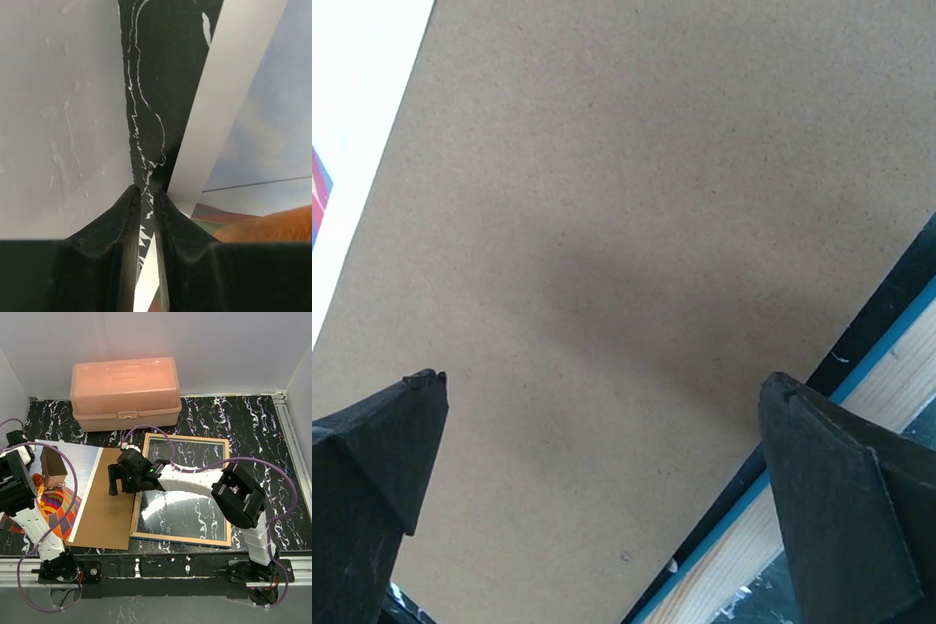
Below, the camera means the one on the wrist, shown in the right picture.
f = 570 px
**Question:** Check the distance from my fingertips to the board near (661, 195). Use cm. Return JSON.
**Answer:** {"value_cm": 5.9}

